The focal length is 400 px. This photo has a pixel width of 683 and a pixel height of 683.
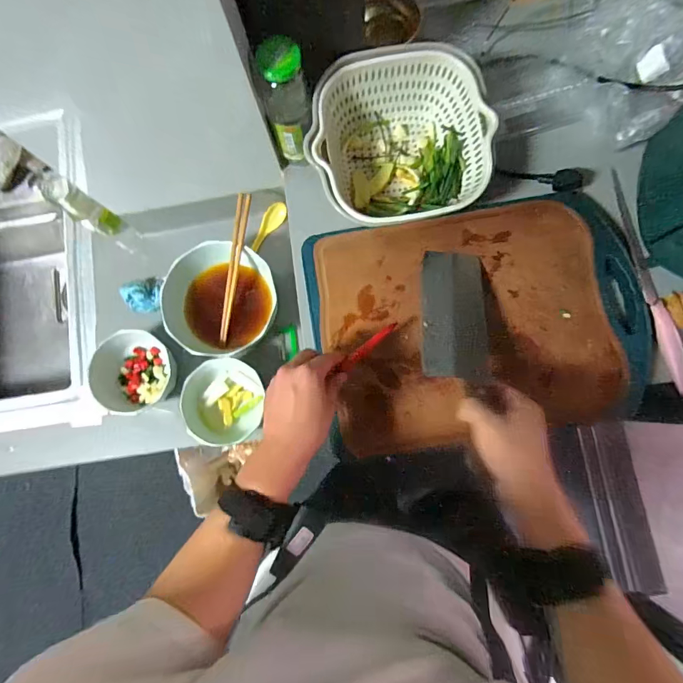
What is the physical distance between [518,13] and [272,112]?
1.305ft

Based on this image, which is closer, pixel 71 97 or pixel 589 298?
pixel 589 298

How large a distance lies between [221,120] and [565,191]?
100.3 cm

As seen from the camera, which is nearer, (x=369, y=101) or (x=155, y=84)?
(x=369, y=101)

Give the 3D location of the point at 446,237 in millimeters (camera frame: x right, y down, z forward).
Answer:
(136, -134, 513)

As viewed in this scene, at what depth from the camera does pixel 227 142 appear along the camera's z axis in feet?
3.91

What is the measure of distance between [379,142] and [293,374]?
0.36 metres

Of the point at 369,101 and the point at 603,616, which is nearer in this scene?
the point at 603,616

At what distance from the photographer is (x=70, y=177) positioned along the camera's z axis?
0.70 m

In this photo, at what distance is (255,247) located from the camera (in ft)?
2.21

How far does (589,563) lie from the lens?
0.31m

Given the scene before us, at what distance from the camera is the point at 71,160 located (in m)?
0.72

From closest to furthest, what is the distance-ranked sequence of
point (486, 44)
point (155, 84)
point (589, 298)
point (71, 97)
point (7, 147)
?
point (589, 298) → point (486, 44) → point (7, 147) → point (71, 97) → point (155, 84)

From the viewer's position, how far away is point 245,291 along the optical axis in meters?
0.65

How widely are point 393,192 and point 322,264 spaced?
0.14m

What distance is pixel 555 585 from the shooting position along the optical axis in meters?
0.32

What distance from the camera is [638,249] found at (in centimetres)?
51.9

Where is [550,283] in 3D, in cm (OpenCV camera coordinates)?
(26.5, -7.3, 50.1)

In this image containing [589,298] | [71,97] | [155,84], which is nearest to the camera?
[589,298]

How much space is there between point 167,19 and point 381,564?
124.0cm

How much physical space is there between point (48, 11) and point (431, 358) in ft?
3.39

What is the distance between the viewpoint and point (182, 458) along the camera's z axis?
2.259ft

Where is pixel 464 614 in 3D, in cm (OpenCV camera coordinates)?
(12.4, 27.5, 39.8)
